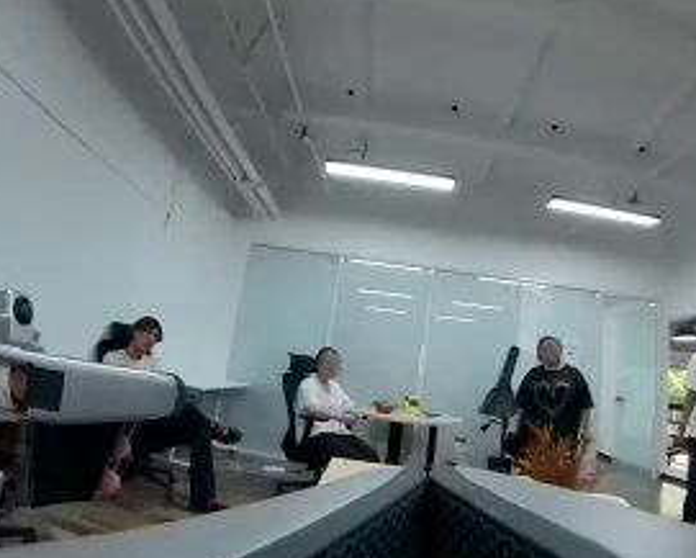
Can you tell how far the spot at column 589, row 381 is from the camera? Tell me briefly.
The range from the camera to the spot at column 589, row 381 is 380cm.
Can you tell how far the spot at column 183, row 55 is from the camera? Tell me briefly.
The range from the camera to the spot at column 183, row 55 is 221cm.
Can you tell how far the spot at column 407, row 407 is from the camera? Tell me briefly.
The range from the camera to the spot at column 407, row 407 is 370cm.
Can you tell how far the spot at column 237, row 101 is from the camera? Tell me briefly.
The range from the camera to the spot at column 237, row 101 is 381cm.
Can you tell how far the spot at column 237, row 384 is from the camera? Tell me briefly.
The range from the camera to the spot at column 237, row 384 is 411cm.
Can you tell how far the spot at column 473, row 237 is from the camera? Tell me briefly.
The range from the camera to the spot at column 473, row 237 is 438cm.
